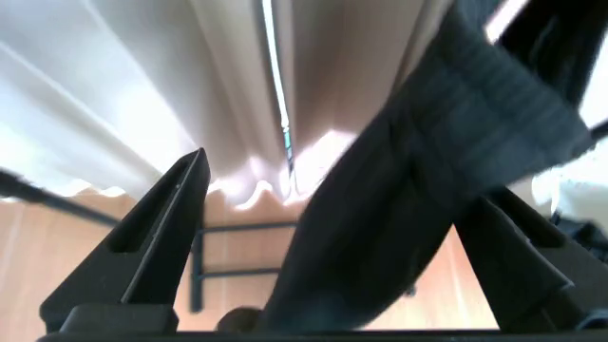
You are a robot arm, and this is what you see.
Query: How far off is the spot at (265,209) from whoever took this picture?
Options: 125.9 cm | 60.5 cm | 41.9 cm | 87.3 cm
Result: 125.9 cm
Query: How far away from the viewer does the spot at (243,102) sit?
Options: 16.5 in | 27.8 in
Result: 27.8 in
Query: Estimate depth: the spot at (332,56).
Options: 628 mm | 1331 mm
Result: 628 mm
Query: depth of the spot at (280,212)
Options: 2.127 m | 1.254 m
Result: 1.254 m
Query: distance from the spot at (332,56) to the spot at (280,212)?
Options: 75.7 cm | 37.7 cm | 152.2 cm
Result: 75.7 cm
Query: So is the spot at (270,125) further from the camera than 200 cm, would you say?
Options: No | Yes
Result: No
